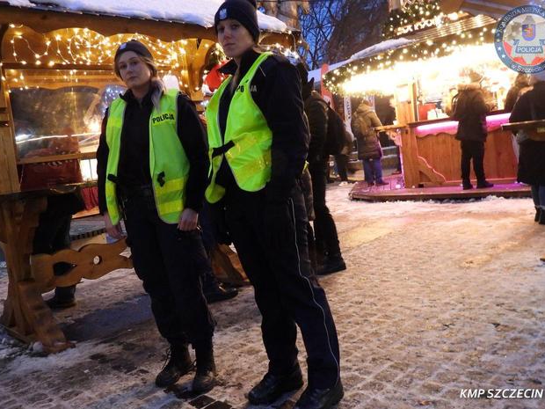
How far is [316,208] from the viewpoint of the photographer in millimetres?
5261

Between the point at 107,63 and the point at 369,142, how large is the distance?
686 centimetres

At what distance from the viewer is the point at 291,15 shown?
1685 centimetres

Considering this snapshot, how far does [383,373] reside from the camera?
9.45ft

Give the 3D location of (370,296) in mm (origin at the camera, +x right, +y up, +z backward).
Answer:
(799, -752, -4313)

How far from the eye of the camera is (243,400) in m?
2.79

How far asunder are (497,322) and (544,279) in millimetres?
1090

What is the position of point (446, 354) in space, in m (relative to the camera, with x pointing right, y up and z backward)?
(1.01, -0.86, -3.04)

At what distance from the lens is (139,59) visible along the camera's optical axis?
9.91 feet

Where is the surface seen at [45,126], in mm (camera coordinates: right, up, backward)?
(-2966, 1021, -6952)

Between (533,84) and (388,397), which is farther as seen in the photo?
(533,84)

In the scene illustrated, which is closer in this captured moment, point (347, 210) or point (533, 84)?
point (533, 84)

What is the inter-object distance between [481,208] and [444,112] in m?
4.54

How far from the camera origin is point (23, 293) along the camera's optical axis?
4.29 meters

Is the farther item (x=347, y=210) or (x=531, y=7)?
(x=347, y=210)

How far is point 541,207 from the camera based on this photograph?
6.41 meters

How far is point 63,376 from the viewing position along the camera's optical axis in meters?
3.45

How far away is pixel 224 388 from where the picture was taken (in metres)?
2.96

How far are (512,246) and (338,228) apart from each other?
2.82 meters

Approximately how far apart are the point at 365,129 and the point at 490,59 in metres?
2.97

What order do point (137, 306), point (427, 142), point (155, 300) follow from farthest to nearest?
1. point (427, 142)
2. point (137, 306)
3. point (155, 300)

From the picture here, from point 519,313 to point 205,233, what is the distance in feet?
9.03

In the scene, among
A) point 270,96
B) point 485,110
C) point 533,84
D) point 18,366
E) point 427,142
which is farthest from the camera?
point 427,142
